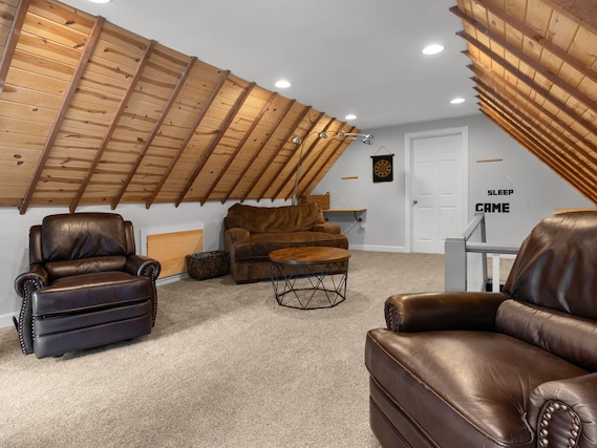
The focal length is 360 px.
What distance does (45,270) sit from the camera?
282 centimetres

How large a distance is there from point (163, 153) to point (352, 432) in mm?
3370

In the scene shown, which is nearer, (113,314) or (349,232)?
(113,314)

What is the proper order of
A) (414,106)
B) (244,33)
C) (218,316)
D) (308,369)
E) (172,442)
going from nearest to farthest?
(172,442)
(308,369)
(244,33)
(218,316)
(414,106)

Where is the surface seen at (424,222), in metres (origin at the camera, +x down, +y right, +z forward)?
(-0.02, 2.25, 6.51)

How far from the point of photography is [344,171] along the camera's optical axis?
7135 millimetres

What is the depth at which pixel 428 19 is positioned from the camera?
264cm

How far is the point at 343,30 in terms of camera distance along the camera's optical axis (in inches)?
110

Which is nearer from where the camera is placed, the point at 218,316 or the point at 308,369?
the point at 308,369

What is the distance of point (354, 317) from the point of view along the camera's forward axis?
3212 mm

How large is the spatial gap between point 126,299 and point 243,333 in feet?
3.02

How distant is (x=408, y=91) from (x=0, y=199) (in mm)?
4401

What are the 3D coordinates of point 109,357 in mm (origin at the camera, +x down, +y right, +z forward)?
(924, -1310, 2502)

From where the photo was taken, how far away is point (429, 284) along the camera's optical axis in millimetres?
4270

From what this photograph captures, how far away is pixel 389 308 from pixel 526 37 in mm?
1761

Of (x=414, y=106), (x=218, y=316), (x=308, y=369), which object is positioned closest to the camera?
(x=308, y=369)

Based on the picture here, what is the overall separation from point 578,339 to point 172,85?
11.3 feet

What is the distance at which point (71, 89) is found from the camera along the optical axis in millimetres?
2734

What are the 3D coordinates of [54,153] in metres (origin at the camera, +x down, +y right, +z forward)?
(-0.61, -2.13, 3.14)

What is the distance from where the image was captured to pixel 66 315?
8.07 ft

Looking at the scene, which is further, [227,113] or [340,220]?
[340,220]

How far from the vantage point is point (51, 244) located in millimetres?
3015

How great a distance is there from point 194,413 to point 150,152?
2.86 metres
